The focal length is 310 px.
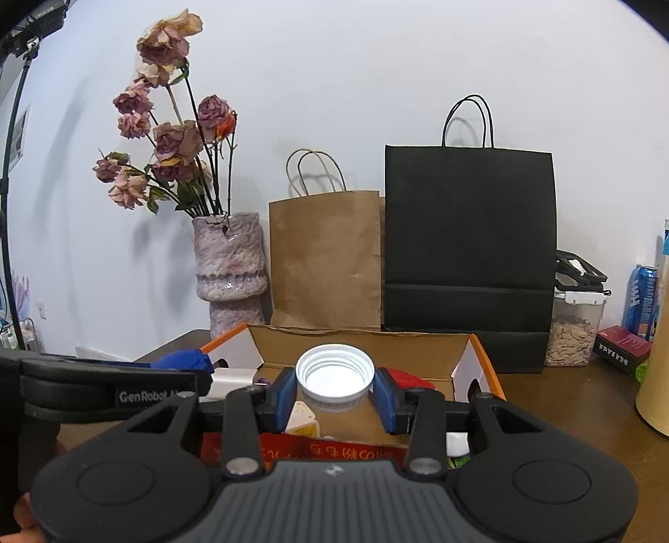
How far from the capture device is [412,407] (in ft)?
0.321

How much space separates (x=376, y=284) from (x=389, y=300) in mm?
50

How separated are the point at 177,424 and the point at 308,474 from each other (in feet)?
0.130

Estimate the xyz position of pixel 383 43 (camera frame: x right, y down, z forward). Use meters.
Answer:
(0.090, -0.483, 0.425)

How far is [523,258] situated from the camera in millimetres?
366

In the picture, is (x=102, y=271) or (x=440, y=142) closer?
(x=440, y=142)

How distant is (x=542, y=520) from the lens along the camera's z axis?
0.110 feet

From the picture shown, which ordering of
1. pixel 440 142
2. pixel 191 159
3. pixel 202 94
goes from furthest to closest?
pixel 202 94 → pixel 440 142 → pixel 191 159

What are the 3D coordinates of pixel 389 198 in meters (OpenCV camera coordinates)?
(0.074, -0.142, 0.406)

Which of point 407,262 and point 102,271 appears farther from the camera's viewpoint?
point 102,271

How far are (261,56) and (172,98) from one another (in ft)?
0.735

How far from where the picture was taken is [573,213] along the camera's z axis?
41.8 cm

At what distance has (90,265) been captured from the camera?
77.4cm

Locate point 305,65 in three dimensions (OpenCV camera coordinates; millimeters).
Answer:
(-59, -461, 474)

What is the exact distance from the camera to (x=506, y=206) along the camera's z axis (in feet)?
1.182

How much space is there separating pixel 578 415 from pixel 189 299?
769mm

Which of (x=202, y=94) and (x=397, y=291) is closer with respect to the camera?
(x=397, y=291)

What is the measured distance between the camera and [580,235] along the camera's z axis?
422 millimetres

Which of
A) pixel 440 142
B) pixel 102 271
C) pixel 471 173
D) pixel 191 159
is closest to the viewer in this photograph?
pixel 471 173

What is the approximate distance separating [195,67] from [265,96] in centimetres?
24.3

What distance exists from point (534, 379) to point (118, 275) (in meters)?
1.005

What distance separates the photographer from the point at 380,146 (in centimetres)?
48.6

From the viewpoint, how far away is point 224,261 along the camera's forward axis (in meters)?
0.481
